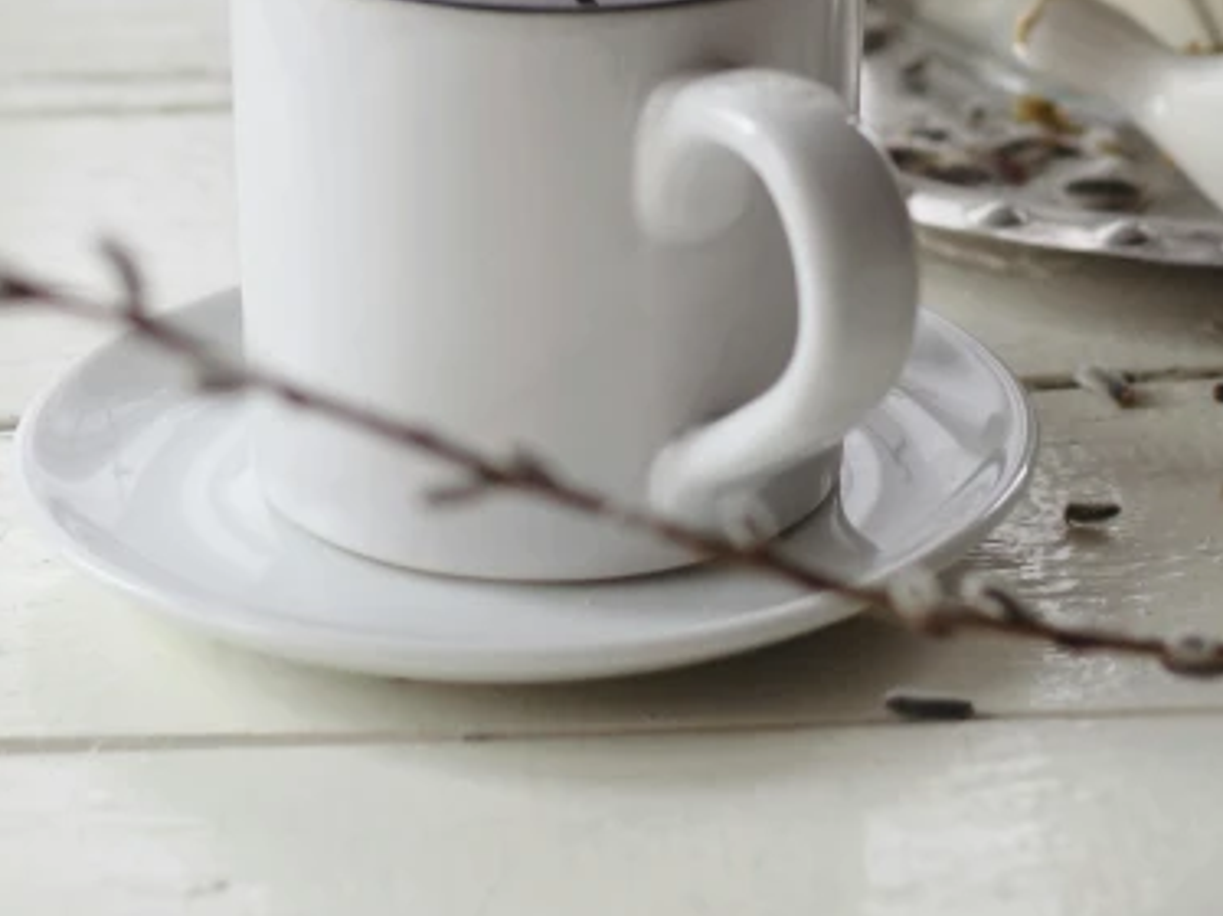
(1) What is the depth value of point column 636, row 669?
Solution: 67.6 cm
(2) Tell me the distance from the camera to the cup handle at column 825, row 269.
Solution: 66.2 cm
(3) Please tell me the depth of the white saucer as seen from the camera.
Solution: 68.5 cm
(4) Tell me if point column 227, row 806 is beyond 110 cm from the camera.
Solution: No
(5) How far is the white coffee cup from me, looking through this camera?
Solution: 68.0 cm
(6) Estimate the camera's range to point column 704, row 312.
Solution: 68.8 cm
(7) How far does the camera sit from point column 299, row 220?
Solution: 69.7 cm
